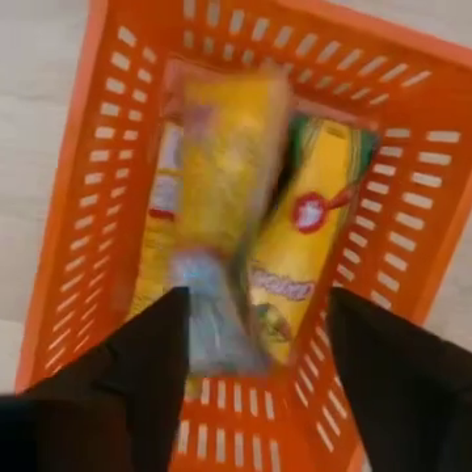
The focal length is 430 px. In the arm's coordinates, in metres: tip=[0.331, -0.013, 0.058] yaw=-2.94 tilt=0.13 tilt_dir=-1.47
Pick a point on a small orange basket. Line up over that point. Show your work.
Small orange basket: pixel (435, 224)
Where the gripper would land: (252, 261)
Error right in the picture ~ 0.051 m
Error up in the picture ~ 0.017 m
Picture right, in the arm's axes = (cos(yaw), sin(yaw)) = (cos(-2.94), sin(-2.94)) = (-0.980, -0.200)
Picture up, in the arm's axes = (-sin(yaw), cos(yaw)) = (0.200, -0.980)
Move = error right * picture right + error up * picture up = 0.051 * (-0.980, -0.200) + 0.017 * (0.200, -0.980) = (-0.047, -0.027) m
Target = tip + move = (0.331, -0.013) + (-0.047, -0.027) = (0.284, -0.040) m
Distance to move = sqrt((-0.047)**2 + (-0.027)**2) = 0.054 m
Lined up to begin with (within 0.02 m)? 0.054 >= 0.02, so no
